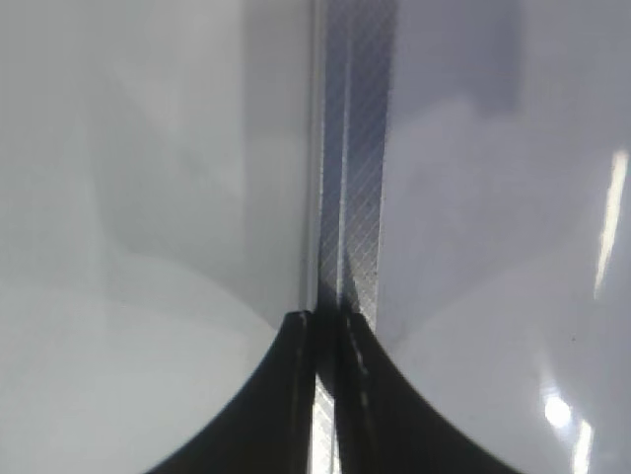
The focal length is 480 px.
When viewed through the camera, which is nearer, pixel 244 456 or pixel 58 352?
pixel 244 456

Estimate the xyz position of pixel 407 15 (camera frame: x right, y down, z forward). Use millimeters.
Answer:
(19, -43, 101)

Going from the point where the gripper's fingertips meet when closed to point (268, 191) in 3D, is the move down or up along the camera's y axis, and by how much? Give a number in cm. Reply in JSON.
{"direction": "up", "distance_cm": 3.9}

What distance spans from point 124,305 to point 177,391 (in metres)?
0.03

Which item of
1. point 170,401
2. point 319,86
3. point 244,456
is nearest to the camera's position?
point 244,456

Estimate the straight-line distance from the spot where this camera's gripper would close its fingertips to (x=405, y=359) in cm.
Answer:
2.0

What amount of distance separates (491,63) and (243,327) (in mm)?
87

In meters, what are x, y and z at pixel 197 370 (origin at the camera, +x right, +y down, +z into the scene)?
(-0.030, 0.037, 0.121)

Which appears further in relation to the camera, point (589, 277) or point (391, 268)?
point (589, 277)

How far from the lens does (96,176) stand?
10.6 centimetres

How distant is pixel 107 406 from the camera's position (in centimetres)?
11.9

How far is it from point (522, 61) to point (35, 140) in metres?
0.11

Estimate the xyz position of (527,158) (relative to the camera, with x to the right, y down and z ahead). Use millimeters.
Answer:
(53, -16, 122)

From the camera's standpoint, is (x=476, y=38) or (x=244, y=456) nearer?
(x=244, y=456)

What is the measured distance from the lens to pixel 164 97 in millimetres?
104

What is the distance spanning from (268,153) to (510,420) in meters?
0.10

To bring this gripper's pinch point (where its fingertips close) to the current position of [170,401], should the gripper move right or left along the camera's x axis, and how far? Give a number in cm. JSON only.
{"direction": "left", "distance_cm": 3.9}

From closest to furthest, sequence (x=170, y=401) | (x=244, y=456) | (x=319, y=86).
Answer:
(x=244, y=456), (x=319, y=86), (x=170, y=401)

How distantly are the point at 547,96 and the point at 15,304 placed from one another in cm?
13.3

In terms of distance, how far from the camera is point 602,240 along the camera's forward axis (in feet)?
0.44

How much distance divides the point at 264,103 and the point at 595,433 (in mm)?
140

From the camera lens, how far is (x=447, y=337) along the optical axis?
5.09 inches

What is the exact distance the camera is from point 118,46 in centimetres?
10.0

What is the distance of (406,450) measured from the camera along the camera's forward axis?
0.215ft

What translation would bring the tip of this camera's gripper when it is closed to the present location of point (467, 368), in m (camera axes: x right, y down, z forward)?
(0.039, 0.009, 0.013)

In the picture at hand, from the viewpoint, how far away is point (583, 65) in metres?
0.12

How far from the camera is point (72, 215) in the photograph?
0.11 m
